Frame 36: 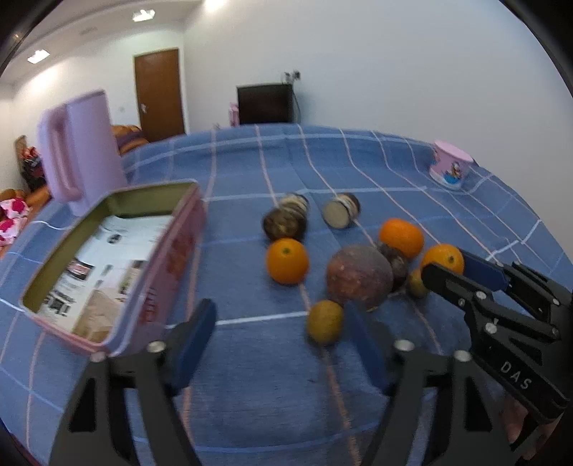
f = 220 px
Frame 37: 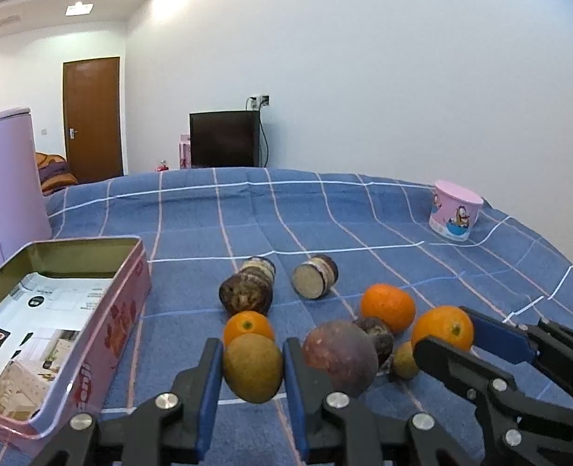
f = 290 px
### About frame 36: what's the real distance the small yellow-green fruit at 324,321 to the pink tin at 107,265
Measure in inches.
8.8

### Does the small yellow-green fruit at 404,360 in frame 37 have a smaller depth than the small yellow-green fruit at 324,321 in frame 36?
Nope

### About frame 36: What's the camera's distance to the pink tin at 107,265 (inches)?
7.2

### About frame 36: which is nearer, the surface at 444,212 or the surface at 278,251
surface at 278,251

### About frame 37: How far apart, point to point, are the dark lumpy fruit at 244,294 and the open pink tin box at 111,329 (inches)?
4.0

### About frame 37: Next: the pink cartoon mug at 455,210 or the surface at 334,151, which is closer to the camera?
pink cartoon mug at 455,210

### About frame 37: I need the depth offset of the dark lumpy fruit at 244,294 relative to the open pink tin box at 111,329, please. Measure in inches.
2.2

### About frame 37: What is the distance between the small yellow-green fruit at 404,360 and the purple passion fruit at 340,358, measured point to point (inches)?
2.5

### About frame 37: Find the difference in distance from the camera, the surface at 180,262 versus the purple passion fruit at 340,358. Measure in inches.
6.1

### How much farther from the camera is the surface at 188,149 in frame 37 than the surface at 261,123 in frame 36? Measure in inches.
20.0

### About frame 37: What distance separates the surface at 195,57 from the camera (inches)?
81.5

